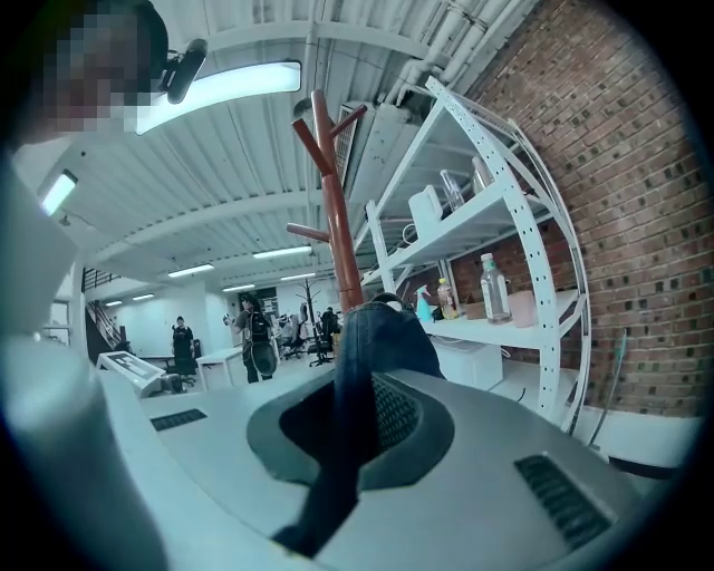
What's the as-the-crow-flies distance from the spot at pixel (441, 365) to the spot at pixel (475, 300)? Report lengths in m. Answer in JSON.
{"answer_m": 0.4}
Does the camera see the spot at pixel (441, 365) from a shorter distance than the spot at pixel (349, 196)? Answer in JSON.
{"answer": true}
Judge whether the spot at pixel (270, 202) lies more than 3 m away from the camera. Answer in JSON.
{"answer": false}
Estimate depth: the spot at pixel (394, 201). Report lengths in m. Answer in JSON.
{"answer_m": 1.1}
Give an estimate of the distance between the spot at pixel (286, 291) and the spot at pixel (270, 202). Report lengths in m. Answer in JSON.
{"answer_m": 3.2}
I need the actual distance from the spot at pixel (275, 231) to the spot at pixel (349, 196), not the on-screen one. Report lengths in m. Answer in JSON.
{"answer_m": 1.7}
